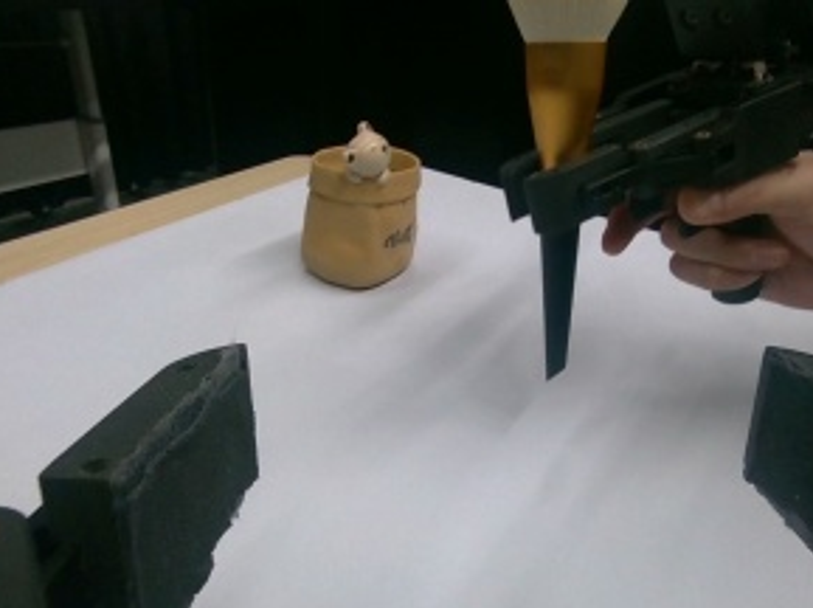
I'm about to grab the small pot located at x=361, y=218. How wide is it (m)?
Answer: 0.070 meters
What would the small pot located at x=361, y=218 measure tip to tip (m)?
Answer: 0.103 meters
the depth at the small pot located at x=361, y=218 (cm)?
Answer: 39.0 centimeters
